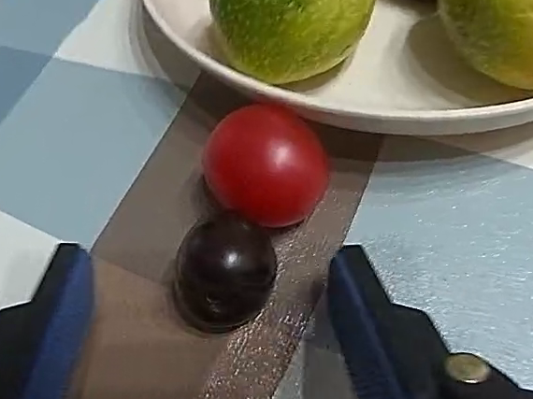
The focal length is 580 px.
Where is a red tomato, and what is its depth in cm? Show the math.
Pixel: (266, 165)
Opposite edges: (209, 136), (324, 192)
Size in pixels = sqrt((324 - 209)^2 + (192 - 136)^2) = 128 px
Real size: about 3.2 cm
Depth = focal length * real size / size in pixels = 580 * 3.2 / 128 = 14.5 cm
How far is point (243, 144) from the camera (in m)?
0.140
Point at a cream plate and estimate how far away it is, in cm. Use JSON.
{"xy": [401, 81], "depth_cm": 17.0}
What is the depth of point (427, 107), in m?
0.160
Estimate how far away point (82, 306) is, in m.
0.115
